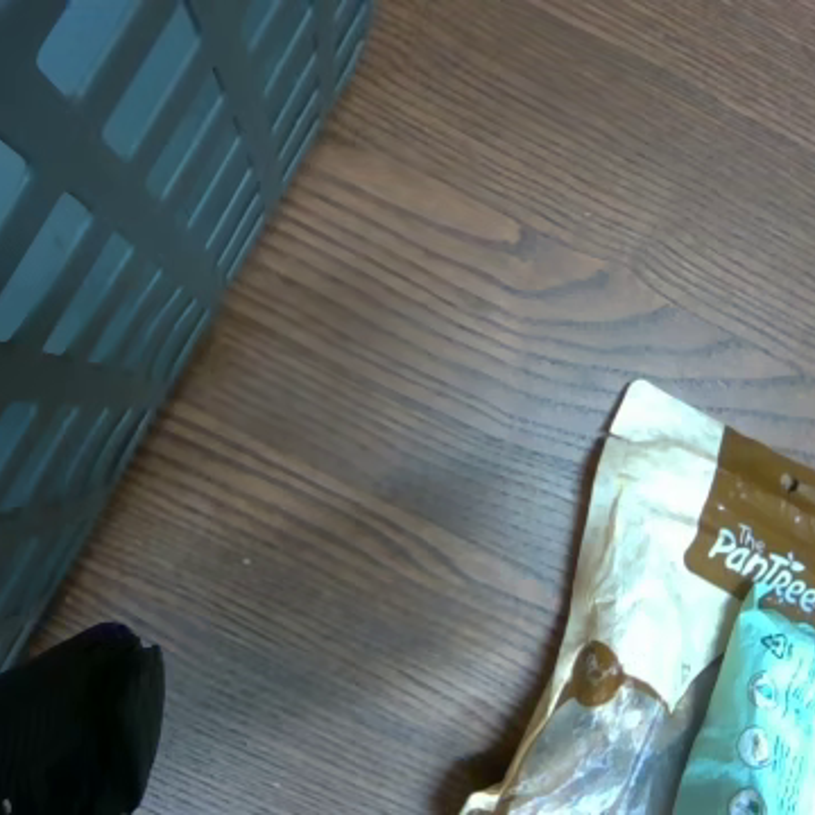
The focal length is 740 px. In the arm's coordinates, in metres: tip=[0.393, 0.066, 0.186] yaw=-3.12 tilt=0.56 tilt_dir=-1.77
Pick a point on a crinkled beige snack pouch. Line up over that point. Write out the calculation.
Crinkled beige snack pouch: at (718, 521)
Going straight down, the gripper lands at: (434, 539)
Offset right in the image ≈ 0.107 m
Offset up in the image ≈ 0.008 m
Image right, in the arm's axes = (cos(yaw), sin(yaw)) = (cos(-3.12), sin(-3.12)) = (-1.000, -0.022)
Image up, in the arm's axes = (-sin(yaw), cos(yaw)) = (0.022, -1.000)
Move = offset right · image right + offset up · image up = 0.107 · (-1.000, -0.022) + 0.008 · (0.022, -1.000) = (-0.107, -0.010) m
Target = tip + move = (0.393, 0.066) + (-0.107, -0.010) = (0.286, 0.056) m
Length of the move = √((-0.107)² + (-0.010)²) = 0.107 m
Already lined up (within 0.02 m)? 0.107 ≥ 0.02, so no
